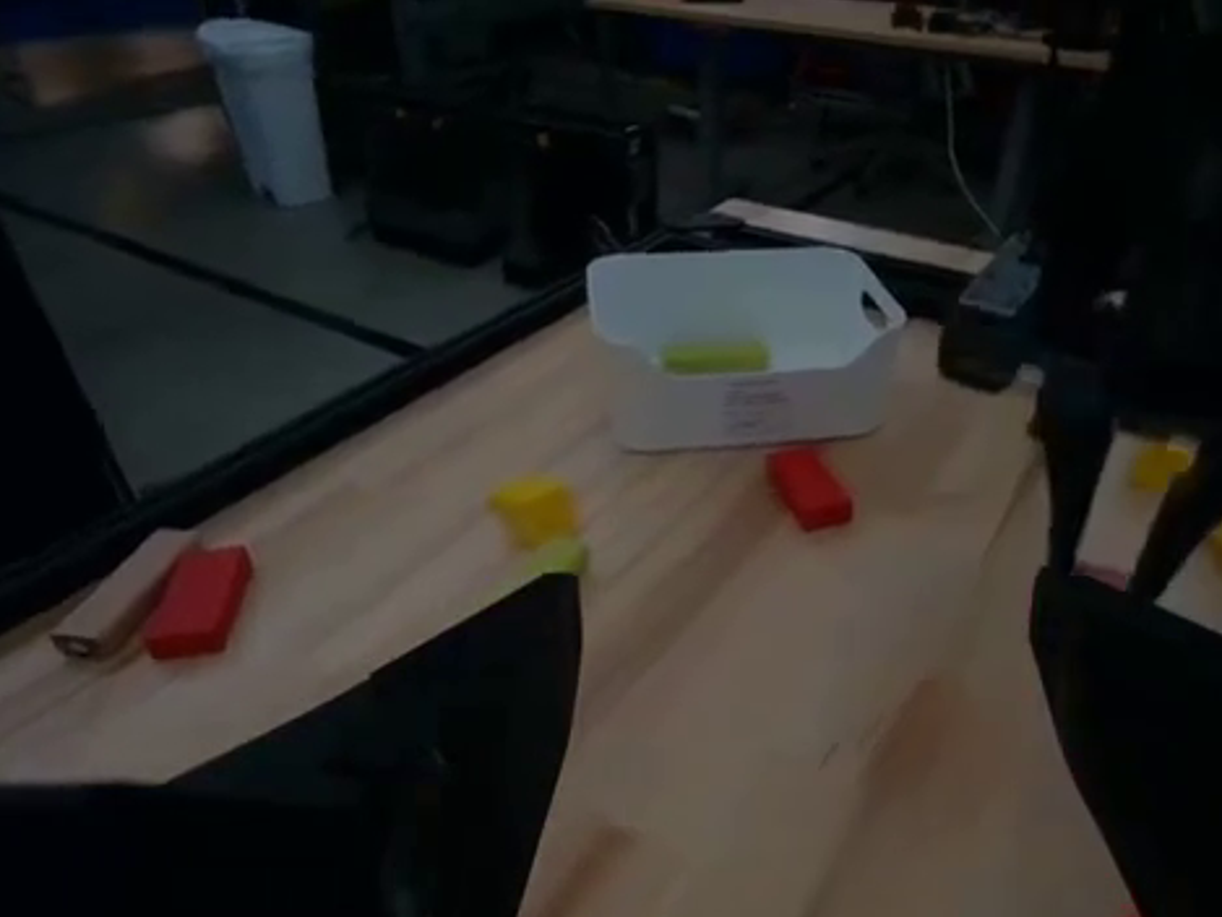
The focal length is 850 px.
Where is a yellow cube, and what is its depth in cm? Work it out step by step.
Position in the image: (535, 498)
Endpoints: (505, 521), (571, 497)
Size in pixels = √((571 - 505)² + (521 - 497)²) = 70 px
True size ≈ 3.9 cm
Distance = focal length × true size / size in pixels = 850 × 3.9 / 70 = 47.4 cm
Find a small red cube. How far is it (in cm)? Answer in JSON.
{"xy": [188, 629], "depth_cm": 38.7}
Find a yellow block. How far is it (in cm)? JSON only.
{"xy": [738, 352], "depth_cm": 58.4}
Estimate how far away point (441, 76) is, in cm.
340.2
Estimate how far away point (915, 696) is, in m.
0.386
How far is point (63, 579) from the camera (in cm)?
41.8
